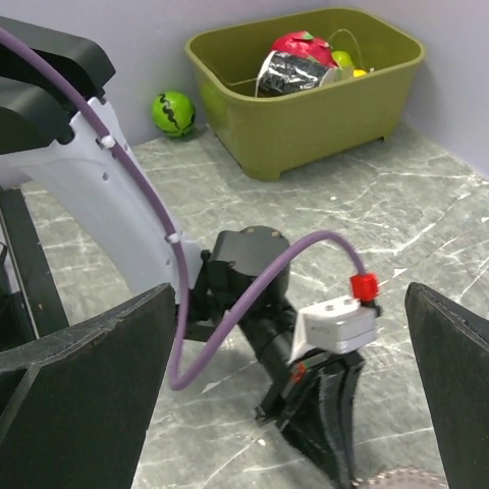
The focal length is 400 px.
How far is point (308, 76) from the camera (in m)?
0.623
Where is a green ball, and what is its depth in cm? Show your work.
Position in the image: (172, 109)
Edges: (173, 92), (173, 137)
Span in pixels = 137 - 92 = 45 px
Real span ≈ 8.1 cm
Distance = focal length × real span / span in pixels = 400 × 8.1 / 45 = 72.0 cm
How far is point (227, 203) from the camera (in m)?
0.668
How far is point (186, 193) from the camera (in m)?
0.681
